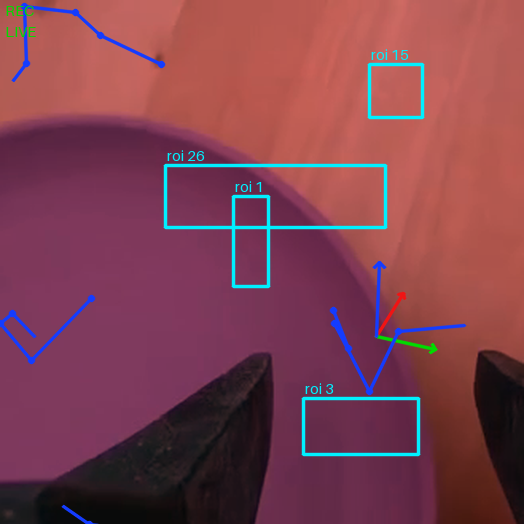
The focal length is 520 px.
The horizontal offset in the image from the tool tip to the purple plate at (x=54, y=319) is 3.7 inches left.
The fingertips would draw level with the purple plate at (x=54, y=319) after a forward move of 1.9 inches.
